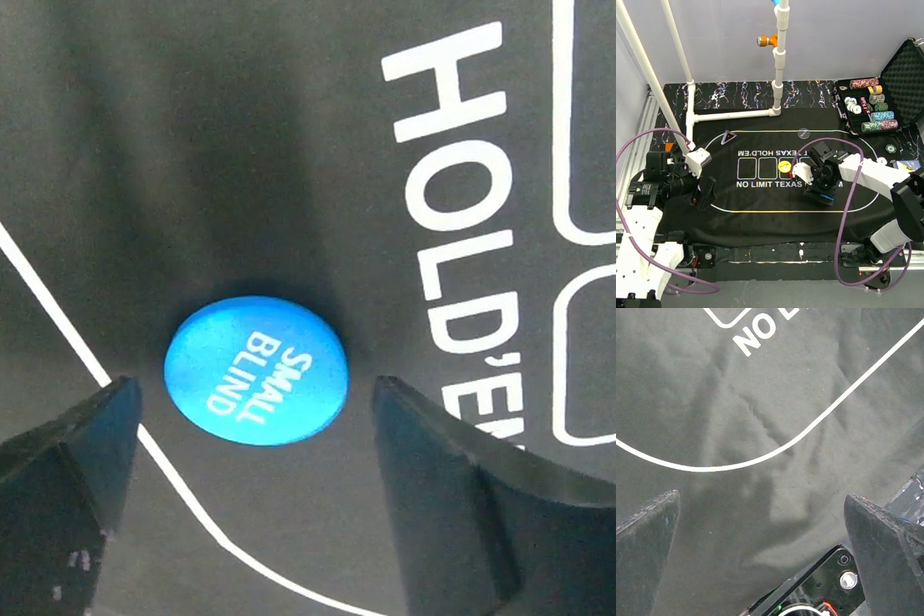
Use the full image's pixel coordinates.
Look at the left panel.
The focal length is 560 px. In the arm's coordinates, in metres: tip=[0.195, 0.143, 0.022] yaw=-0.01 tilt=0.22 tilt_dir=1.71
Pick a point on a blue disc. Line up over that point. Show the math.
Blue disc: at (254, 367)
Where the gripper would land: (256, 379)
Error right in the image ≈ -0.001 m
Error up in the image ≈ 0.004 m
Image right, in the arm's axes = (cos(yaw), sin(yaw)) = (cos(-0.01), sin(-0.01)) = (1.000, -0.010)
Image up, in the arm's axes = (-sin(yaw), cos(yaw)) = (0.010, 1.000)
Move = error right × image right + error up × image up = -0.001 × (1.000, -0.010) + 0.004 × (0.010, 1.000) = (-0.001, 0.004) m
Goal = tip + move = (0.195, 0.143) + (-0.001, 0.004) = (0.194, 0.147) m
Length of the move = √((-0.001)² + 0.004²) = 0.004 m
Lined up before the move (within 0.02 m)? 0.004 < 0.02, so yes
